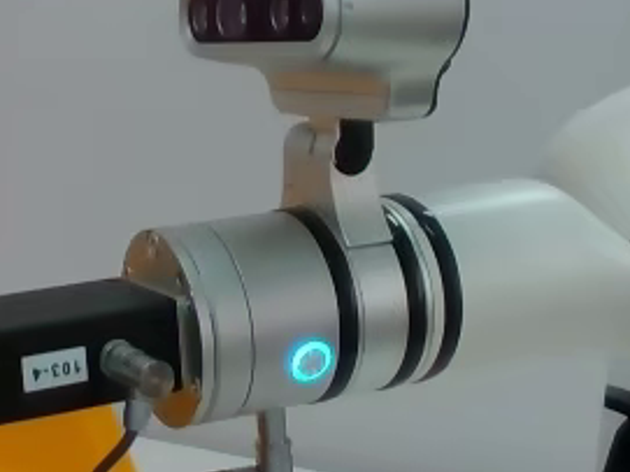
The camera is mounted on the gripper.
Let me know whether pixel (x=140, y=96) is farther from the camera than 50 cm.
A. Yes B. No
A
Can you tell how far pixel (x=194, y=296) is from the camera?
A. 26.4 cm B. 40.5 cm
B
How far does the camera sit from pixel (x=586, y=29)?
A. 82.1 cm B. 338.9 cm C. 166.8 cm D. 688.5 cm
A
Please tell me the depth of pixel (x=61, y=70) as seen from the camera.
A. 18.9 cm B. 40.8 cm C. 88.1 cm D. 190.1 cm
C
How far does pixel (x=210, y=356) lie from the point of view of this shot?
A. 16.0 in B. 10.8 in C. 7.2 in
A
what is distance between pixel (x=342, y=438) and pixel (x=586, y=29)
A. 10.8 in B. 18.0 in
A
